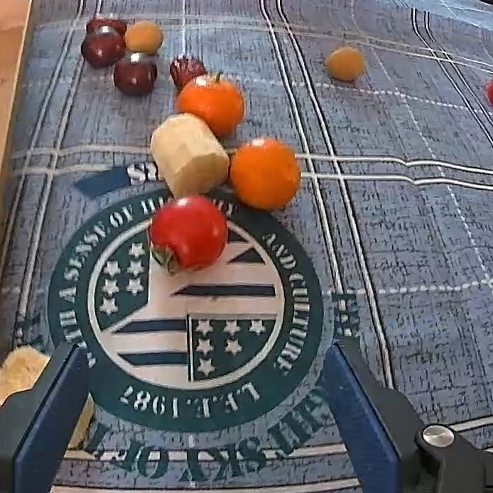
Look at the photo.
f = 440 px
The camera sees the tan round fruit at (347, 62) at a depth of 274 mm.
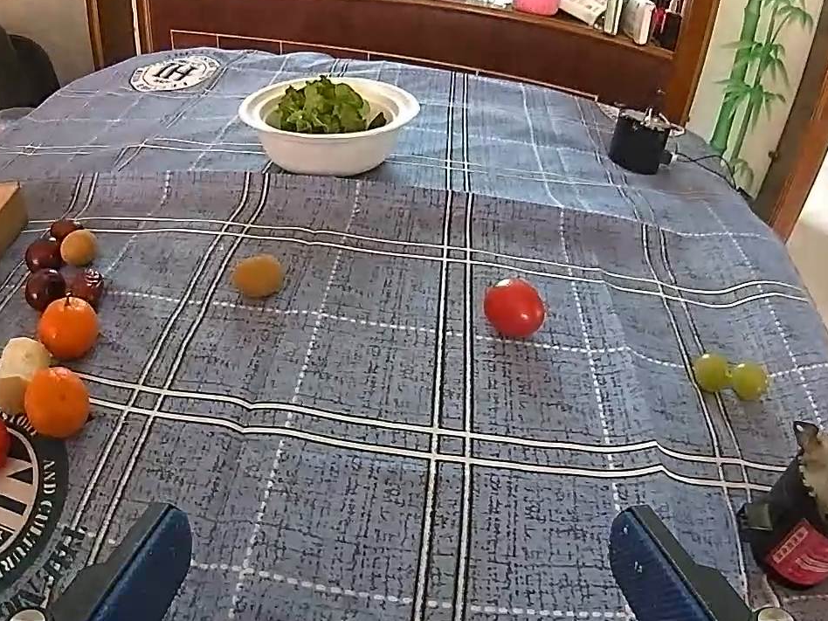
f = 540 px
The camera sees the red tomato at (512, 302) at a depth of 290 mm.
